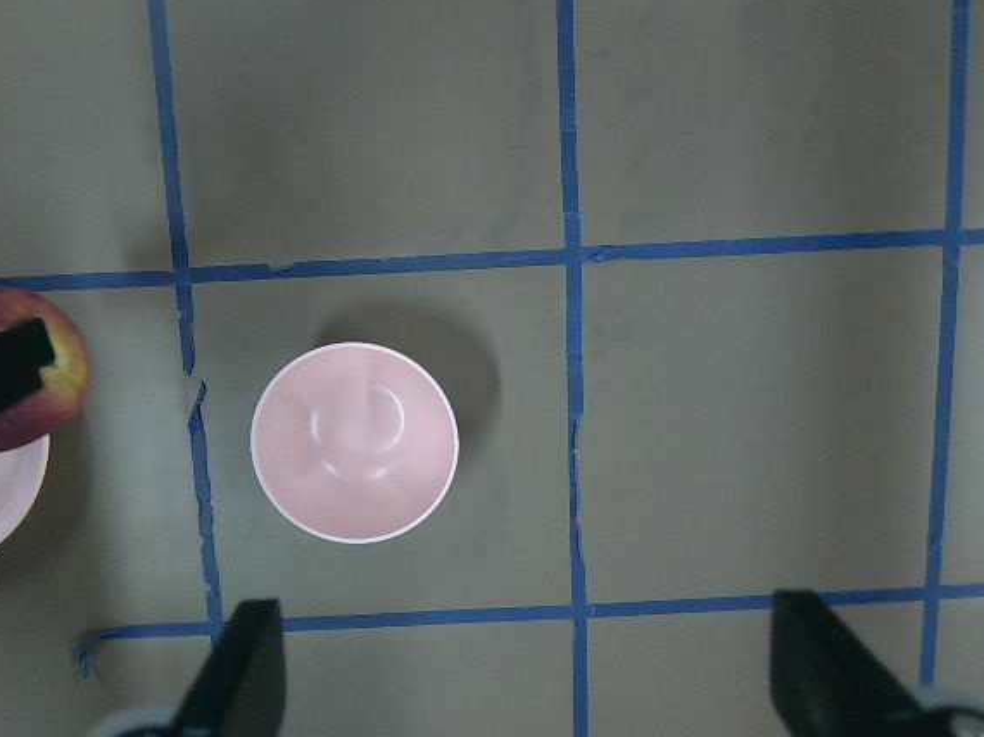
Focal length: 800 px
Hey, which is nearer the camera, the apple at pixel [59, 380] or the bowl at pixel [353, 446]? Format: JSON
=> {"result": "apple"}
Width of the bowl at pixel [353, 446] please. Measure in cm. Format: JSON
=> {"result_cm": 12.3}
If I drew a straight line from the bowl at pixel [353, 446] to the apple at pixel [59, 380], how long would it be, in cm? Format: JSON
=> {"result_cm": 17.4}
